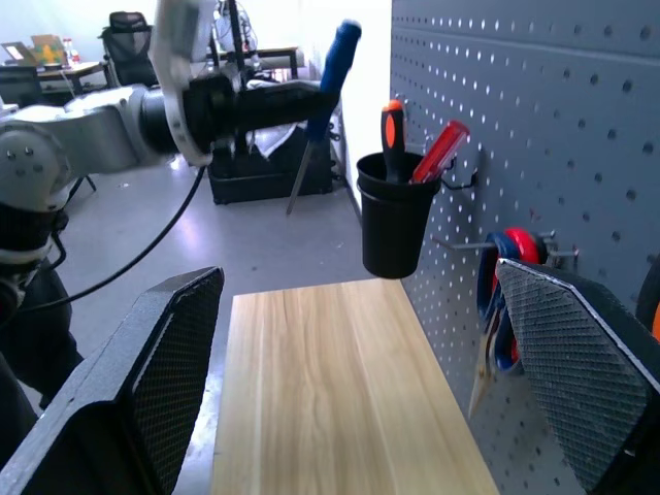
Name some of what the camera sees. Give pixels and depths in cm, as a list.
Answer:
- orange screwdriver (393,125): 37.1 cm

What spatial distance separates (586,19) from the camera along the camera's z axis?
224 millimetres

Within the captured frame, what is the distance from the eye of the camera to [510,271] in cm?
10.1

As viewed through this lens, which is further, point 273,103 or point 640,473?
point 273,103

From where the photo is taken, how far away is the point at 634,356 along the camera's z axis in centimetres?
6.2

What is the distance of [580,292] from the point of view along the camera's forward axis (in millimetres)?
75

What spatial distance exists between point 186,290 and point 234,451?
0.44 m

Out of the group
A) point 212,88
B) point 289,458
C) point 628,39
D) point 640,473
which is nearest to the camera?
point 640,473

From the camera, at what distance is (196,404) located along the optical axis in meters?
0.08

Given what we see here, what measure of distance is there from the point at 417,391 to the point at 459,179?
0.859ft

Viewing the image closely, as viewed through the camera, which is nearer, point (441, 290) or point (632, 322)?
point (632, 322)

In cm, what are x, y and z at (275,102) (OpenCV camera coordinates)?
(-3.6, -10.6, 29.9)

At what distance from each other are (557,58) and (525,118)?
0.05 metres

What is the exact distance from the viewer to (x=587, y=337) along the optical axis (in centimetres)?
7.1

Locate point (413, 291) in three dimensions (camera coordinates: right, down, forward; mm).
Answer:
(139, 70, 643)

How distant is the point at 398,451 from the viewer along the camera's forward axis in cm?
43.5

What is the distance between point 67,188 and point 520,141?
0.35m

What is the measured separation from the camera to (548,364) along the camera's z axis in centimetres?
8.4
